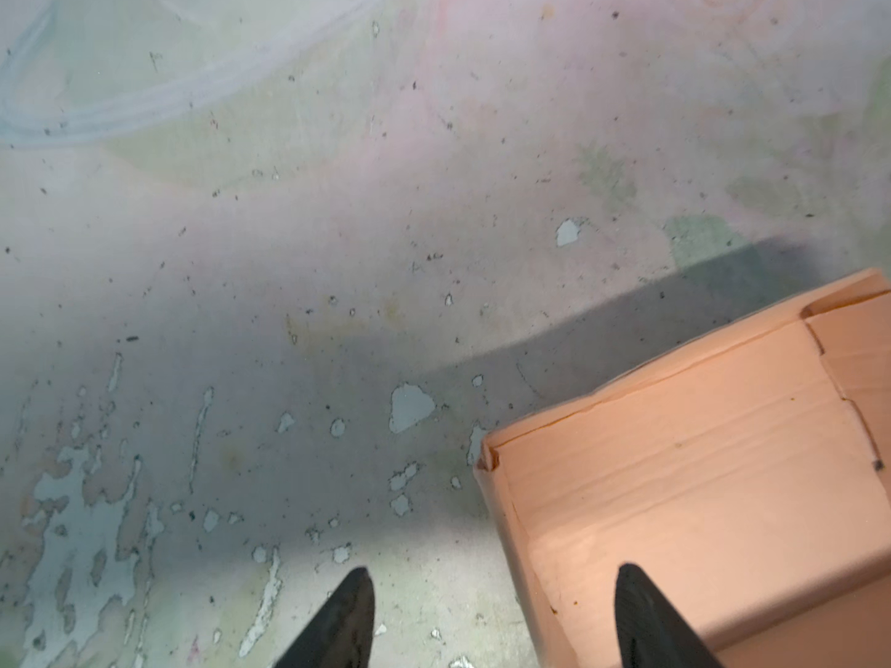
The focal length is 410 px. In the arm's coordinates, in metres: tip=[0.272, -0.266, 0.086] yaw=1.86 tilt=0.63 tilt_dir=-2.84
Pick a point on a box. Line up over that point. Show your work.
Box: at (784, 466)
Where the gripper would land: (489, 509)
Error right in the picture: about 0.122 m
Error up in the picture: about 0.016 m
Picture right, in the arm's axes = (cos(yaw), sin(yaw)) = (cos(1.86), sin(1.86)) = (-0.285, 0.958)
Picture up, in the arm's axes = (-sin(yaw), cos(yaw)) = (-0.958, -0.285)
Move = error right * picture right + error up * picture up = 0.122 * (-0.285, 0.958) + 0.016 * (-0.958, -0.285) = (-0.050, 0.112) m
Target = tip + move = (0.272, -0.266) + (-0.050, 0.112) = (0.222, -0.154) m
Distance to move = sqrt((-0.050)^2 + 0.112^2) = 0.123 m
Lined up before moving (within 0.02 m)? 0.123 >= 0.02, so no
